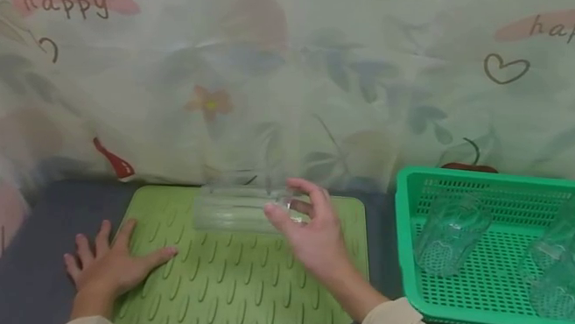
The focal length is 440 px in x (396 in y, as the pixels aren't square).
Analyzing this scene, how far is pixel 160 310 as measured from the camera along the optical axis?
0.62m

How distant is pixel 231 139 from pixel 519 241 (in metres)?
0.49

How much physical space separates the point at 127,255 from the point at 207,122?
249mm

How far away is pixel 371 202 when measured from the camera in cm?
81.5

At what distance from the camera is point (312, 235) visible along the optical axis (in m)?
0.51

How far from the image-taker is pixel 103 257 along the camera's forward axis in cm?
65.0

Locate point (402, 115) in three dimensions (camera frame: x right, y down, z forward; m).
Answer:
(0.177, -0.079, 0.659)

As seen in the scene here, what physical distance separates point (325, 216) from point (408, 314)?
145mm

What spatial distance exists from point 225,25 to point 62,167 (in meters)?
0.47

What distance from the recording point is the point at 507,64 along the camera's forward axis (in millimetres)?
558

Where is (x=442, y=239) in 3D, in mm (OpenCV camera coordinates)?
(231, 127, 647)

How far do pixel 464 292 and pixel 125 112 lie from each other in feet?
1.94

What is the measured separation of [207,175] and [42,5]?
0.38 metres

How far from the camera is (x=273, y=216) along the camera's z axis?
0.53 meters

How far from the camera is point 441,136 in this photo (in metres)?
0.68

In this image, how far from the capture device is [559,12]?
497mm

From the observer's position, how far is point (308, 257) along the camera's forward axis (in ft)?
1.66

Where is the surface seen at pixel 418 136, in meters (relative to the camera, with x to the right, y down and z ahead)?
(0.209, -0.045, 0.688)
